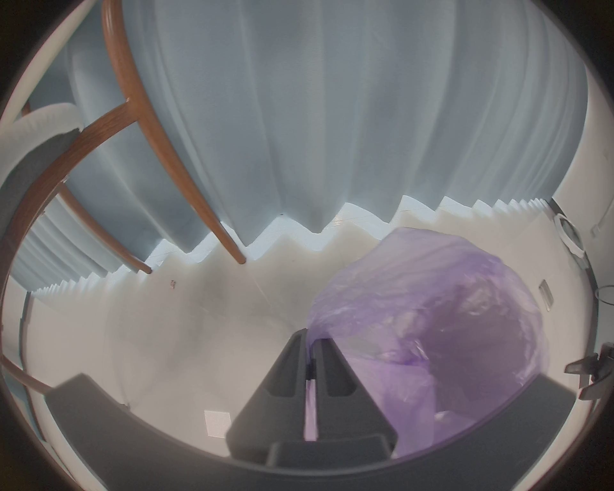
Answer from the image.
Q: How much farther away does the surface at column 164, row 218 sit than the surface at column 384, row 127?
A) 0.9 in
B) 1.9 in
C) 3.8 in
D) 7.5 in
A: B
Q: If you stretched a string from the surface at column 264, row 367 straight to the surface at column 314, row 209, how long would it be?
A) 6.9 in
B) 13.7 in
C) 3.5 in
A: B
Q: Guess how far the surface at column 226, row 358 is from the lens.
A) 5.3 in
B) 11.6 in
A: B
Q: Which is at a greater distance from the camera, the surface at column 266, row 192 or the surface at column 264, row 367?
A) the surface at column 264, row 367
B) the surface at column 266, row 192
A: B
